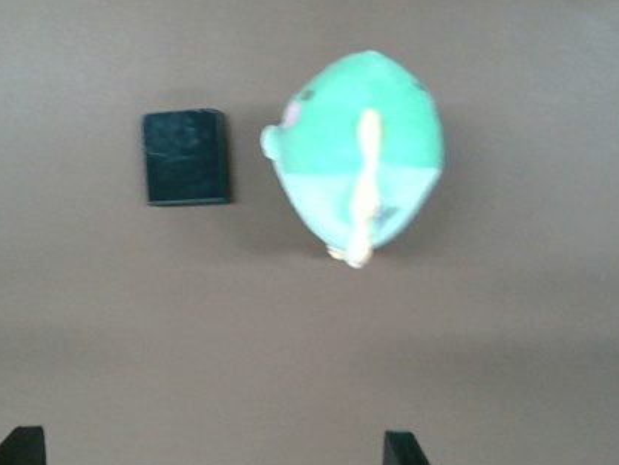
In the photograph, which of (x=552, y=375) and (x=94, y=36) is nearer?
(x=94, y=36)

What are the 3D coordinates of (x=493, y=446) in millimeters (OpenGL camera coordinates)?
(175, -205, -565)

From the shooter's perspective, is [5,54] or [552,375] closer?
[5,54]

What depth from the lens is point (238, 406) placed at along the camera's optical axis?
0.560 metres

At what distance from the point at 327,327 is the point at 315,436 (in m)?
0.112

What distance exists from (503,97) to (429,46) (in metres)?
0.078

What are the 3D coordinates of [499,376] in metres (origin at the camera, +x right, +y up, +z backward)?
(0.177, -0.135, -0.554)

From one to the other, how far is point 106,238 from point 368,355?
0.274 m

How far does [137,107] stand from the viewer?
1.695 feet

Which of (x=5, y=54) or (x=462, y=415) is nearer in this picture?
(x=5, y=54)

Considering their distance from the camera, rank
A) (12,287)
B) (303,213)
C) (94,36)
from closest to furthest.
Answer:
(303,213) → (94,36) → (12,287)

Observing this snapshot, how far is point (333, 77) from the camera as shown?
1.181ft

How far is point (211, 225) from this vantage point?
53.4cm

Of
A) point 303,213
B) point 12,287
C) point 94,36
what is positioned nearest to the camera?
point 303,213

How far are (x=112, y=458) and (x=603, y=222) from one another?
52.2 centimetres

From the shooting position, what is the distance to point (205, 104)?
20.35 inches

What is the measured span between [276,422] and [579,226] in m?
0.334

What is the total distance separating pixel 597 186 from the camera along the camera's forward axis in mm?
526

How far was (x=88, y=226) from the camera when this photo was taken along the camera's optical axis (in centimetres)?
53.3

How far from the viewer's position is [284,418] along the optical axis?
0.562 meters

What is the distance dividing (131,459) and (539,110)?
51.1 cm

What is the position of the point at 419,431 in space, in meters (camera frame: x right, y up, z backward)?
(0.105, -0.192, -0.563)

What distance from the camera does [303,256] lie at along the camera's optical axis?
0.537m
